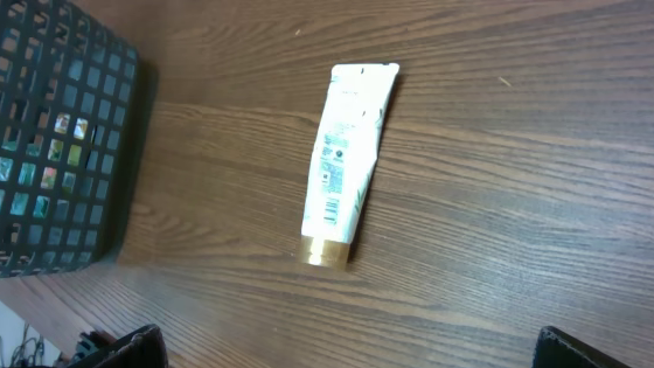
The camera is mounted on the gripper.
- the tube near (347, 140) length: 20.8 centimetres
- camera-nearest of the basket near (56, 64) and the tube near (347, 140): The tube
